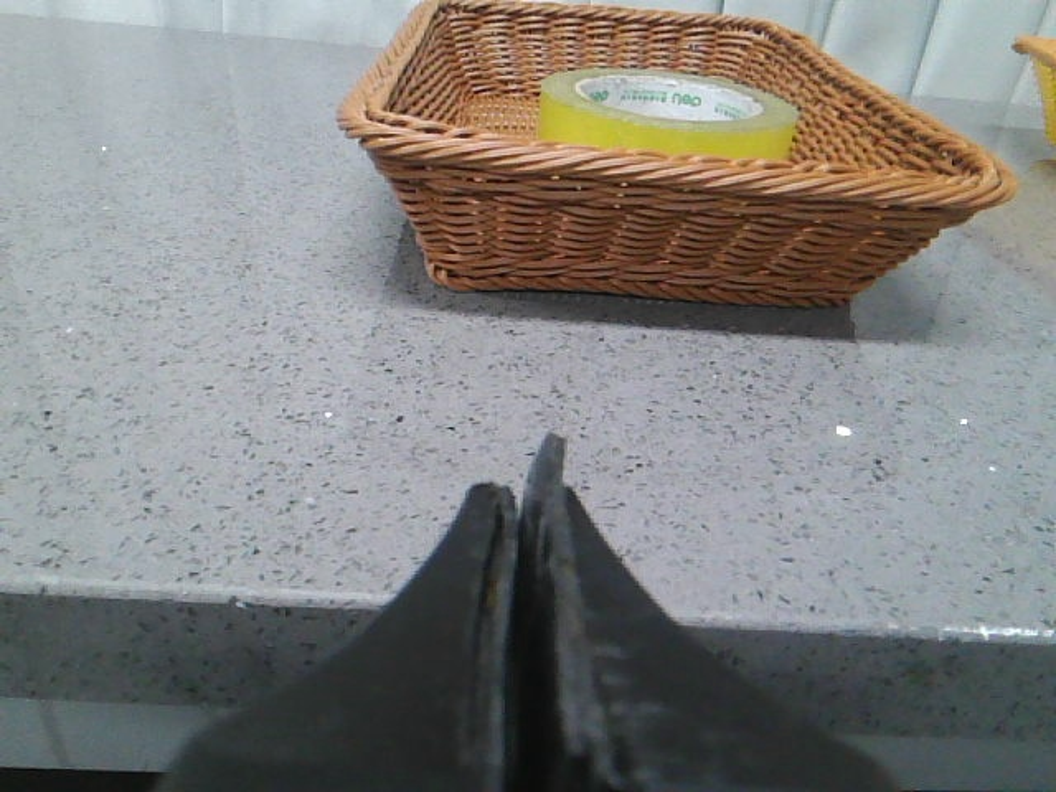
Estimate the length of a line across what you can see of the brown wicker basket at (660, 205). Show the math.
True size: about 22.9 cm
Edges: (354, 139), (1008, 169)
Size in pixels = sqrt((1008 - 354)^2 + (169 - 139)^2) = 655 px
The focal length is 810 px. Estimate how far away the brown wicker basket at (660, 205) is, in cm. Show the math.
Distance from the camera = focal length * true size / size in pixels = 810 * 22.9 / 655 = 28.3 cm
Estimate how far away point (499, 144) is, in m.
0.259
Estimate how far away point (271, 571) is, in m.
0.186
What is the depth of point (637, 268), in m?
0.305
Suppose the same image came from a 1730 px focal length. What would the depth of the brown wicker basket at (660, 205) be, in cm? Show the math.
Distance from the camera = focal length * true size / size in pixels = 1730 * 22.9 / 655 = 60.5 cm
